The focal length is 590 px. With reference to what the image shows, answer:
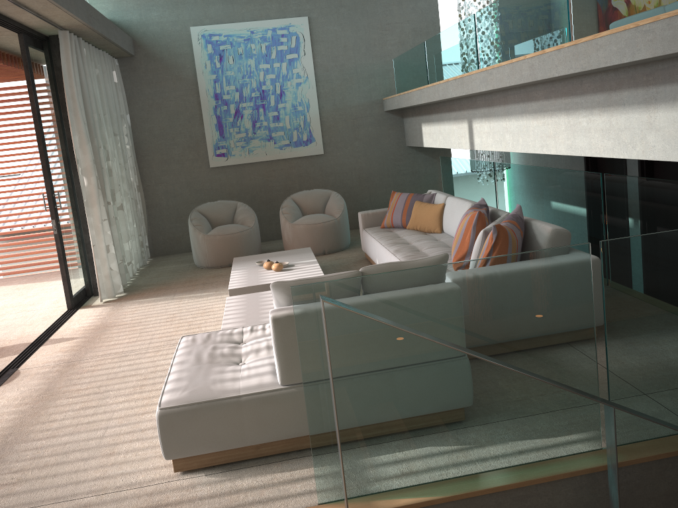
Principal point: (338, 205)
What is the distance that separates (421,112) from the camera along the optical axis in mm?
8094

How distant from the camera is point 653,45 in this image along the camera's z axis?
2.92 m

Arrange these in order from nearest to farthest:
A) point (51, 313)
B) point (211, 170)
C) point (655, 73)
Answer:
point (655, 73), point (51, 313), point (211, 170)

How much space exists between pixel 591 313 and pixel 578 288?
0.14 metres

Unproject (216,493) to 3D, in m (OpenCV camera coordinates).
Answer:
(-0.57, 1.34, 2.70)

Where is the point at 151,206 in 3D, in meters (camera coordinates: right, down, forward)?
(-2.78, 0.02, 8.71)

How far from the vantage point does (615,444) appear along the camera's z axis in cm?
244

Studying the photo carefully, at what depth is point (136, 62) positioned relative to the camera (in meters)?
8.44

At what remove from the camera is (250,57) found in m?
8.64

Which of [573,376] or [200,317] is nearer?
[573,376]

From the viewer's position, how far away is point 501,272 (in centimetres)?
253

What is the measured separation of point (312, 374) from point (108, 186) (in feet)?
16.8

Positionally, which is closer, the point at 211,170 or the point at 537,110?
the point at 537,110

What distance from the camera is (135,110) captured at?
8519mm

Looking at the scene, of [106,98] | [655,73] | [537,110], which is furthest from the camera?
[106,98]

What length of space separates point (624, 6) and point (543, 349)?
6.97 ft

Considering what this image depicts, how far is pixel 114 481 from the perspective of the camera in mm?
2898

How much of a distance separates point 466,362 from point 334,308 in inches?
25.2

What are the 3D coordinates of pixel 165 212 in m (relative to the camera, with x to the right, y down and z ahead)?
(-2.59, 0.12, 8.74)

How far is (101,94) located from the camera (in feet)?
23.8

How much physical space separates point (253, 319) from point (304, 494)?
190 cm

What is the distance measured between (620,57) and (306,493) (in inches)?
108

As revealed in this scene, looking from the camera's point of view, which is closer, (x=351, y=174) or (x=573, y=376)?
(x=573, y=376)
